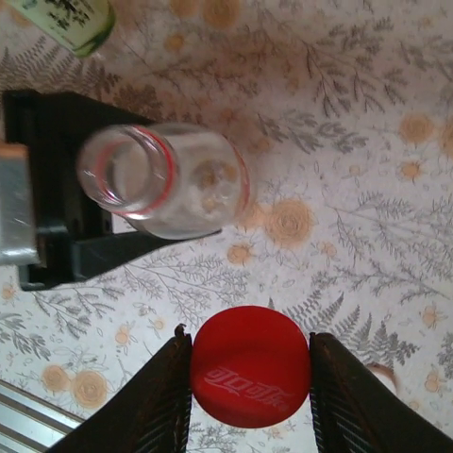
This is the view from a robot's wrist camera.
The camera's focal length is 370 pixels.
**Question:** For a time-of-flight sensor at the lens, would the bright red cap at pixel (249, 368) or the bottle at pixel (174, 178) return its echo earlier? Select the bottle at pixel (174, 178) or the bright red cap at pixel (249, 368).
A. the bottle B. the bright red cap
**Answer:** B

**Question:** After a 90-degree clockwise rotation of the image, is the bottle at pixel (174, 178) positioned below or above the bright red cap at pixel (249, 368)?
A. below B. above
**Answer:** B

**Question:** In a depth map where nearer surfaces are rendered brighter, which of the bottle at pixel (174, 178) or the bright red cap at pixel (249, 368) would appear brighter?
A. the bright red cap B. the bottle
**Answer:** A

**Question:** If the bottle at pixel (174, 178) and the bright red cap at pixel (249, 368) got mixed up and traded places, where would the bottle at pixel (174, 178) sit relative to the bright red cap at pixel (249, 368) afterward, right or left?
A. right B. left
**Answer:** A

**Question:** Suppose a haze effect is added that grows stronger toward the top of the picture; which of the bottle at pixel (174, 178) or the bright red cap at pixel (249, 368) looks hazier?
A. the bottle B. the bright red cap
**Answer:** A

